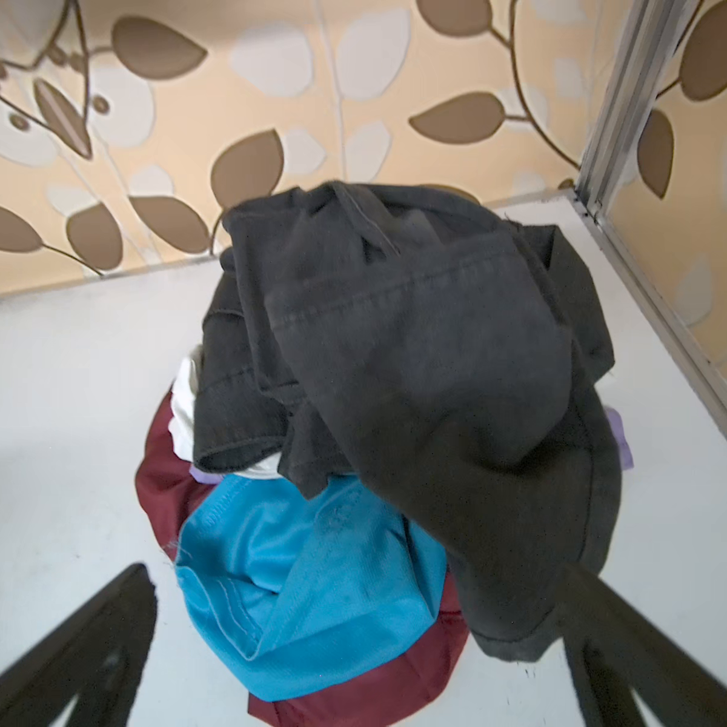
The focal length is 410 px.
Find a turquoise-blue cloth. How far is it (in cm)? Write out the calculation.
Position in the image: (312, 584)
Edge pixels: (215, 488), (388, 661)
Apparent span = √((388 - 215)² + (661 - 488)²) = 245 px
Actual span ≈ 15.5 cm
Depth = focal length × actual span / apparent span = 410 × 15.5 / 245 = 25.9 cm
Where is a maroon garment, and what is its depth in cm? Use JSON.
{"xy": [385, 695], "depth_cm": 24.9}
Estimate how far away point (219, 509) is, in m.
0.296
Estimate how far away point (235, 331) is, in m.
0.305
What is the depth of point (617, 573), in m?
0.283
